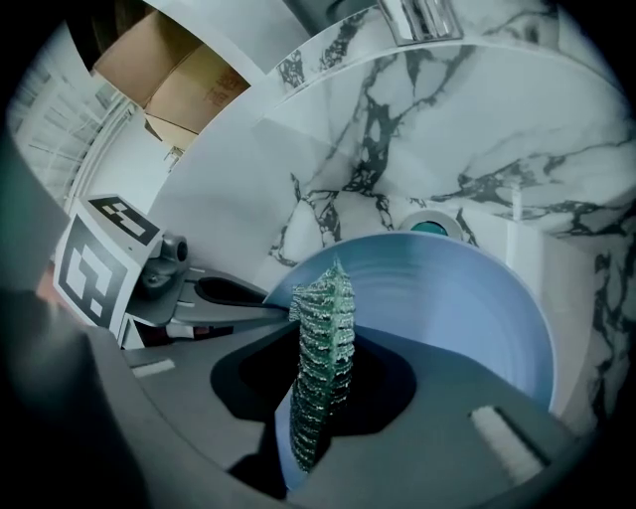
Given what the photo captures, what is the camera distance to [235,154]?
0.153 m

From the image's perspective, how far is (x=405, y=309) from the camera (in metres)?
0.101

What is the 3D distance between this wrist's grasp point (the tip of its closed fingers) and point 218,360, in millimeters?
69

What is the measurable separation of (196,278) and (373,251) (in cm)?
16.1

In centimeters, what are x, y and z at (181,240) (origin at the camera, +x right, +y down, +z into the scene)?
(-12.1, -0.7, 10.5)

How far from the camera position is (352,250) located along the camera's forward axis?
0.124 meters

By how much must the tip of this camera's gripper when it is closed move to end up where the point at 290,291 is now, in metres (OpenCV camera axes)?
(-0.021, -0.010, 0.039)

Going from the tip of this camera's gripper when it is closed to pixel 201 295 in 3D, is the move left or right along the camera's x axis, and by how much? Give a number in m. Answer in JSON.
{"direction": "left", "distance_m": 0.089}

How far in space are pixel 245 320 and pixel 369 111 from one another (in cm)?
18.0

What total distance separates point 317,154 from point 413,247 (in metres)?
0.138

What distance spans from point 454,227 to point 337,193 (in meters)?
0.149

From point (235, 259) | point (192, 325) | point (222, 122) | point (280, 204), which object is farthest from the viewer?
point (280, 204)

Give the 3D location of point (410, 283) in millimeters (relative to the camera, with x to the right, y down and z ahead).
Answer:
(71, 27, 104)

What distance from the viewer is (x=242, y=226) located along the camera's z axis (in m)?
0.193

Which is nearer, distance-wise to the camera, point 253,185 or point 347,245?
point 347,245

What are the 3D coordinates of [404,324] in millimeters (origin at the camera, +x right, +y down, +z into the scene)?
(65, 57, 97)

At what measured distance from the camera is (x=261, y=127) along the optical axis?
142mm

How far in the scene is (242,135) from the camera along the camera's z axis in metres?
0.150

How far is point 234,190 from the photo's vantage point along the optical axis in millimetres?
169

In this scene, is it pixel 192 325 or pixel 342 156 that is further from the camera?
pixel 342 156

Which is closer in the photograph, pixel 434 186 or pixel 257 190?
pixel 434 186

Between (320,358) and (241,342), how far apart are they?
41 mm

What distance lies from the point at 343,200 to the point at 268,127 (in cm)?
12.8

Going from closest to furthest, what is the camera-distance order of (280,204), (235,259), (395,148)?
(395,148), (235,259), (280,204)

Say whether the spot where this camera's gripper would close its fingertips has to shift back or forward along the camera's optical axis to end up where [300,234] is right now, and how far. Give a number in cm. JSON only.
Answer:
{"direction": "forward", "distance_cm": 10.3}

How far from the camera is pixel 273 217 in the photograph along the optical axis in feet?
0.731

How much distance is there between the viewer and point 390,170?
0.125 m
